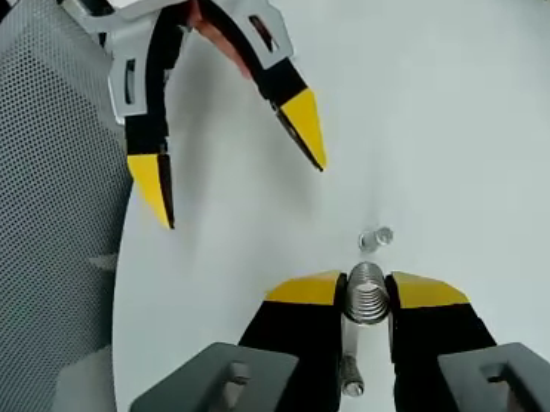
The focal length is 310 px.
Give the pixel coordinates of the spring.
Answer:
[368,300]

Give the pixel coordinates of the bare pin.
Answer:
[377,239]

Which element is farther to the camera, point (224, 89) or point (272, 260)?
point (224, 89)

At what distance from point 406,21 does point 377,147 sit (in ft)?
0.543

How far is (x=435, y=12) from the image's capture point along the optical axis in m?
0.280

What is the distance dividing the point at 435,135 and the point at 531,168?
4.45 inches

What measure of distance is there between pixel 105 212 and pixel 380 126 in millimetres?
274

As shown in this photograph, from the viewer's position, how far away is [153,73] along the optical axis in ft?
0.525

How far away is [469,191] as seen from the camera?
9.34 inches

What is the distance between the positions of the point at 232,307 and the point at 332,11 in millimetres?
313

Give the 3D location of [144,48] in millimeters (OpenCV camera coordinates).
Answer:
(-77, -81, 148)

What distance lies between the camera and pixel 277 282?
0.238m

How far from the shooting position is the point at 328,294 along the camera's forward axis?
0.330ft

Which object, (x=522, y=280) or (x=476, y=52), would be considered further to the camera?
(x=476, y=52)

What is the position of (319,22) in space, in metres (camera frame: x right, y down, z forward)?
(0.040, -0.195, 0.293)

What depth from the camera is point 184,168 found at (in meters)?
0.268

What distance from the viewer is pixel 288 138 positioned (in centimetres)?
26.5

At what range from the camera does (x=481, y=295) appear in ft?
0.708

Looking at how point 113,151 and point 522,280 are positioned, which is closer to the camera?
point 522,280
